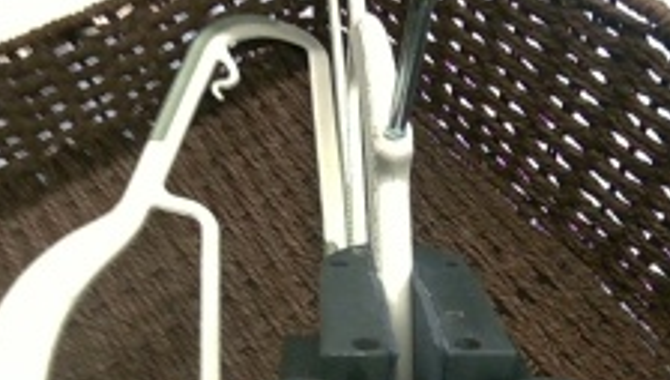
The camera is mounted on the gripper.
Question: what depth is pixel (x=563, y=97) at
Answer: Roughly 24 cm.

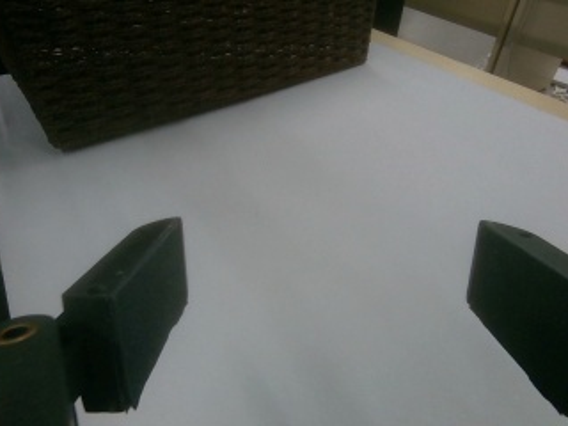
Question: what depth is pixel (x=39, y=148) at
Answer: Roughly 35 cm.

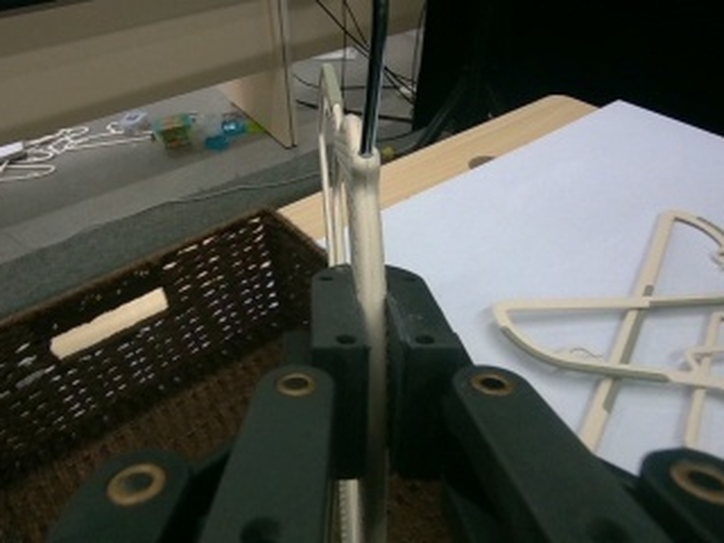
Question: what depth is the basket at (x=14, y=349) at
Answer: Roughly 29 cm.

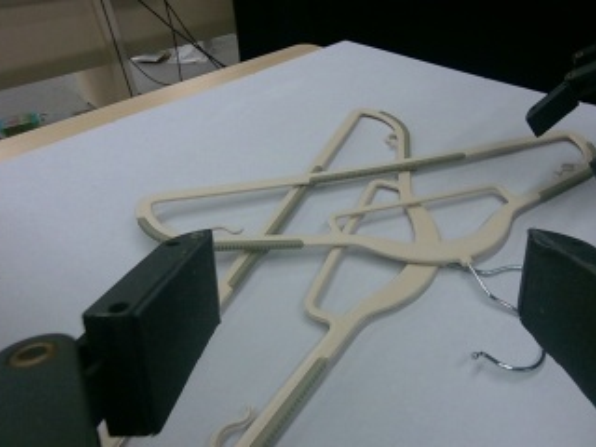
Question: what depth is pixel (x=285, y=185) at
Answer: Roughly 35 cm.

